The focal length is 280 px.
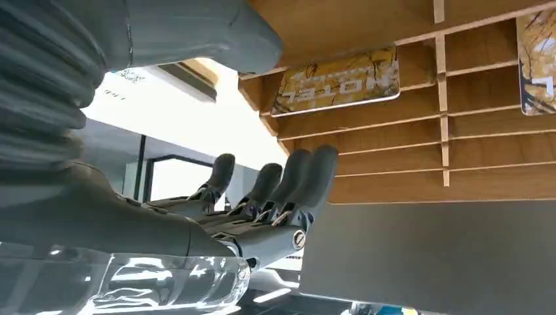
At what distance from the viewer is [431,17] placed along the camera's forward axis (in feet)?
0.360

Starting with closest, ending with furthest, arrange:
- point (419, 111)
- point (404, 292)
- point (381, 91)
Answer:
point (381, 91), point (419, 111), point (404, 292)

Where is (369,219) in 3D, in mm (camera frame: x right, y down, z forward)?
(115, 76, 357)

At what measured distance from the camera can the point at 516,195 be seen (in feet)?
0.573

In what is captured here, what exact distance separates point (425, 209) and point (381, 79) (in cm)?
27.8

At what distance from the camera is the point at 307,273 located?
1.178 feet

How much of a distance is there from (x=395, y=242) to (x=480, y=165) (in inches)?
7.13

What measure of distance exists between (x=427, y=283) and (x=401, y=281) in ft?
0.084

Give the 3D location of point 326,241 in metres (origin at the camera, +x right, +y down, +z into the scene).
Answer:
(0.062, 0.107, 0.369)

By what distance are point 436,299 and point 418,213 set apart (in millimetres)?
93

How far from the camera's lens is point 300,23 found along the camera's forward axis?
0.439 feet

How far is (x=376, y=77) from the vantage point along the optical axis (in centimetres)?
10.8

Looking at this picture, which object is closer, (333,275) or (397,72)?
(397,72)

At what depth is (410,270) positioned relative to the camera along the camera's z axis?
307mm

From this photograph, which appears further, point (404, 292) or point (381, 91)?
point (404, 292)

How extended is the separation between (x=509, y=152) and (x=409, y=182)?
64 millimetres

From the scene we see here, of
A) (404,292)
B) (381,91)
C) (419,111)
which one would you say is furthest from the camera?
(404,292)

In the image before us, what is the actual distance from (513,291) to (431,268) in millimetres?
68

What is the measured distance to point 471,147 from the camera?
0.583 ft

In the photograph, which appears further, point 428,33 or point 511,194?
point 511,194

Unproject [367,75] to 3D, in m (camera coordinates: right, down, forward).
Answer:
(0.035, -0.033, 0.111)

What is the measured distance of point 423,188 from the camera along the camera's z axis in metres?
0.207

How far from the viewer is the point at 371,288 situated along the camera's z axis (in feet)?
1.033
